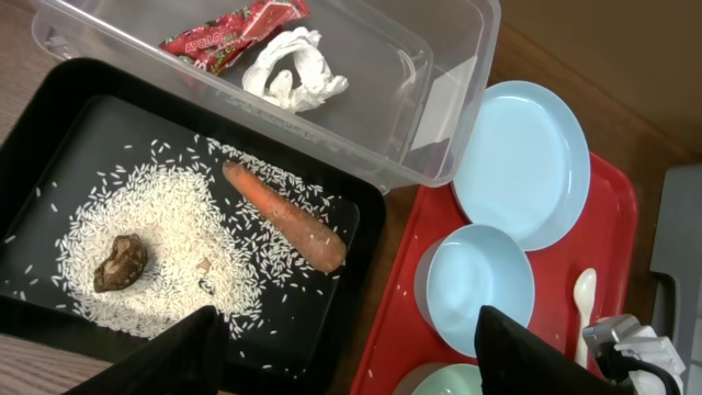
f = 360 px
where's the black tray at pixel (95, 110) from the tool tip, lateral vertical and depth
Measure in inches. Digits only. Positive means right and down and forward.
-8.1, -0.5, +8.4

